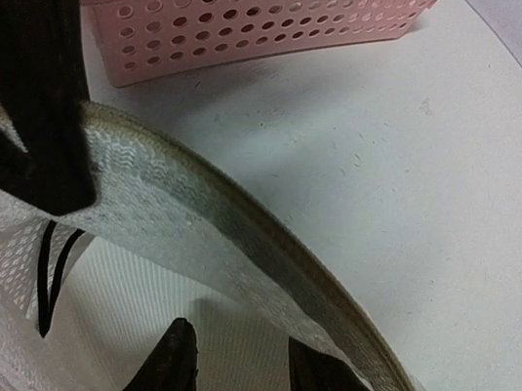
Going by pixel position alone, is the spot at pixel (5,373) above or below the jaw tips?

below

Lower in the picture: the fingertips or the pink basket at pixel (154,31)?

the fingertips

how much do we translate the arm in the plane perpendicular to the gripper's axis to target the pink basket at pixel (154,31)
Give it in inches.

left 1.9 and up 3.1

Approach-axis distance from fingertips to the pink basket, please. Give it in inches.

4.8

